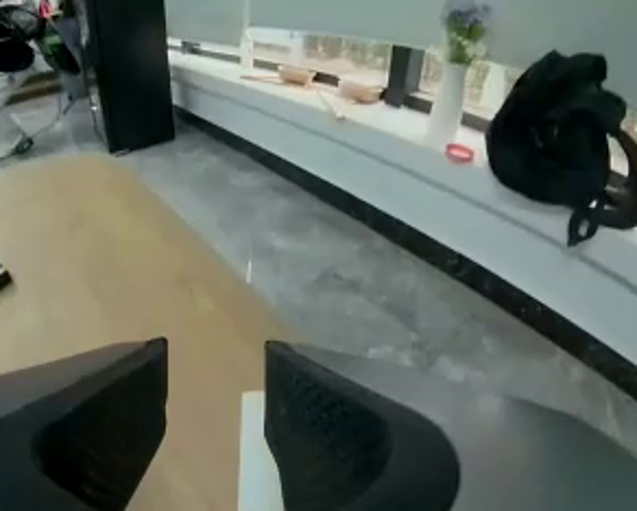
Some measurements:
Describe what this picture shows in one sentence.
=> A gripper is held over a light wooden table, with a grey floor beyond it and a windowsill holding a black bag, a white vase of flowers and a few small items.
how far away is the surface at (27, 53) from the camera in this shot
=> About 1085 mm
Please report how much more distance separates the camera from the black cabinet at (127, 49) than from the surface at (249, 339).
=> About 827 mm
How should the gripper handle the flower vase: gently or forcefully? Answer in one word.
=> Gently
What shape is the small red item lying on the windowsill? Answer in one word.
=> Ring
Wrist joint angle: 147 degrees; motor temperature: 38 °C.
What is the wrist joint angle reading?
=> The wrist joint angle is 147 degrees.
